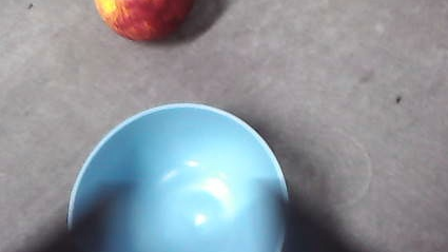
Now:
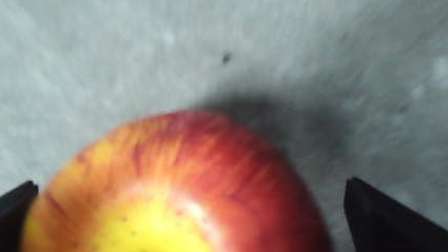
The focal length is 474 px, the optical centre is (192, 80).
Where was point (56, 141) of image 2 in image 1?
hidden
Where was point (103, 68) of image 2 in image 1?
out of view
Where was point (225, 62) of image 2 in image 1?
out of view
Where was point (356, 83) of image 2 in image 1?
out of view
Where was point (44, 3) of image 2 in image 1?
out of view
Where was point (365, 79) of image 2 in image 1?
out of view
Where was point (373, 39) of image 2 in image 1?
out of view
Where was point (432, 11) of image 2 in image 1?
out of view
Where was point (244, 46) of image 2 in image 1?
out of view
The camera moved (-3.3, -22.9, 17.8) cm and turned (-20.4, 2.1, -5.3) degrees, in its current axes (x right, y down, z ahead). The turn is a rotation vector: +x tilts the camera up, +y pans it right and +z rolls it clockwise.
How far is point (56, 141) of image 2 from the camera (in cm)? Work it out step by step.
Same point in image 1: hidden, so can't triangulate
Depth ≈ 16.4 cm
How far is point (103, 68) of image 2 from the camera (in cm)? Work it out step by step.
Same point in image 1: out of view, so can't triangulate
Depth ≈ 16.5 cm
